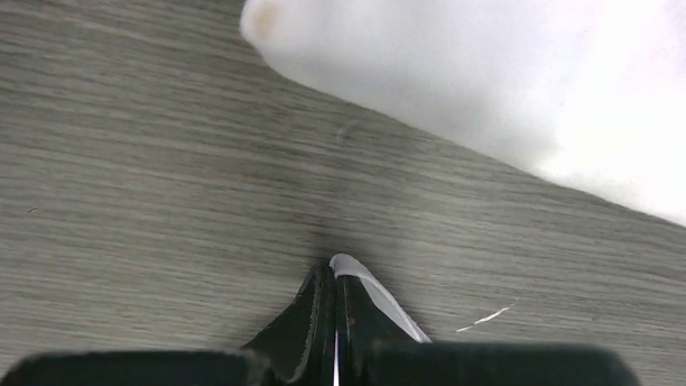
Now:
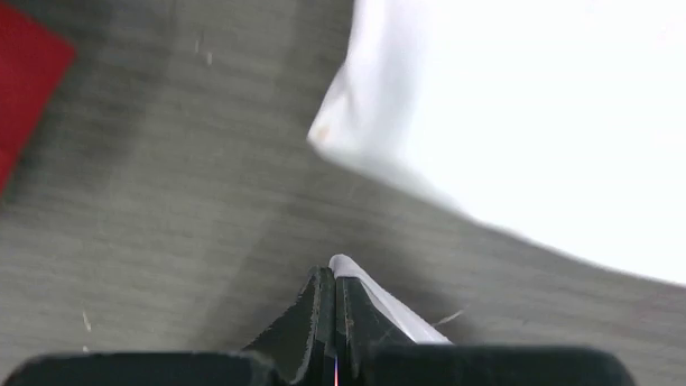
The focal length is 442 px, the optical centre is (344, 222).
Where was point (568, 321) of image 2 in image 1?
[658, 313]
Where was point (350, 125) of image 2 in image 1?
[317, 1]
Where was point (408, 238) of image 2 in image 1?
[429, 206]
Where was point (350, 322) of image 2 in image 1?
on the gripper
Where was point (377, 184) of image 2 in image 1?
[378, 123]
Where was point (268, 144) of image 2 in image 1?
[196, 63]
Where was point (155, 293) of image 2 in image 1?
[59, 300]
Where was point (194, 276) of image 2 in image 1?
[112, 274]
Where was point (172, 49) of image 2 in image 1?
out of view
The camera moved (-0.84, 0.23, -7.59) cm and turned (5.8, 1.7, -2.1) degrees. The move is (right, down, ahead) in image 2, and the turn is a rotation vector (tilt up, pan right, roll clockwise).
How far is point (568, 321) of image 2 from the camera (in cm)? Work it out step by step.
Same point in image 1: (658, 313)
Lens distortion: small
With the camera's turn undone = (658, 313) rotated by (-5.8, -1.7, 2.1) degrees = (643, 370)
Shift in x = 643 - 568 = 75 px
Pixels from centre = 643 - 344 = 299 px
Depth = (focal length · move right - pixels from centre · move ahead) / shift = (442 · (-0.84) - 299 · (-7.59)) / 75 = (-371.28 - (-2269.41)) / 75 = 1898.13 / 75 = 25.3 cm
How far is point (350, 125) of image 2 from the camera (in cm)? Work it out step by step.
Same point in image 1: (317, 1)
Lens distortion: small
With the camera's turn undone = (317, 1) rotated by (-5.8, -1.7, 2.1) degrees = (312, 53)
Shift in y = 53 - 125 = -72 px
Pixels from centre = 53 - 222 = -169 px
Depth = (focal length · move down - pixels from centre · move ahead) / shift = (442 · 0.23 - (-169) · (-7.59)) / (-72) = (101.66 - 1282.71) / (-72) = -1181.05 / (-72) = 16.4 cm
